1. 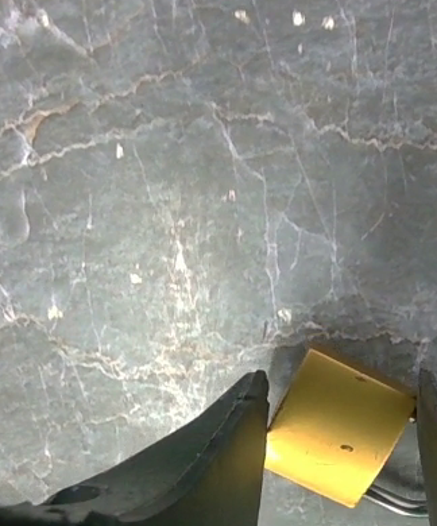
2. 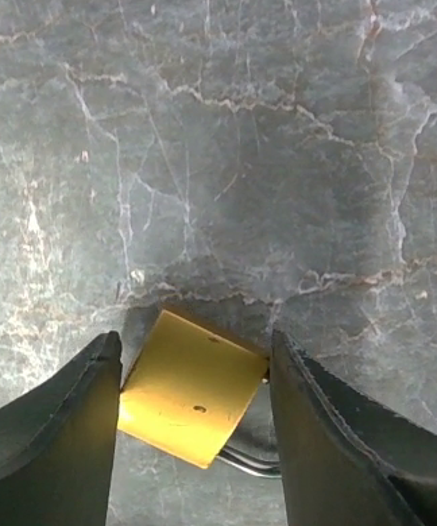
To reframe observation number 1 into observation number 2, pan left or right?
right
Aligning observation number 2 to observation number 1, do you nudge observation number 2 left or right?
right
